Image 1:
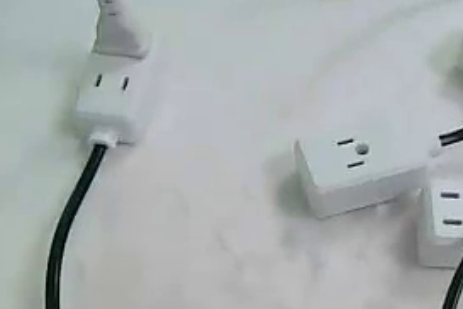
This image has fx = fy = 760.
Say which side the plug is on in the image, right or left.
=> Right
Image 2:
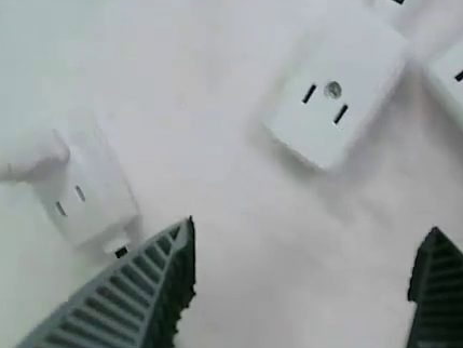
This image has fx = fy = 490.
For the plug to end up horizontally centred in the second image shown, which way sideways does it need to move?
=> Left
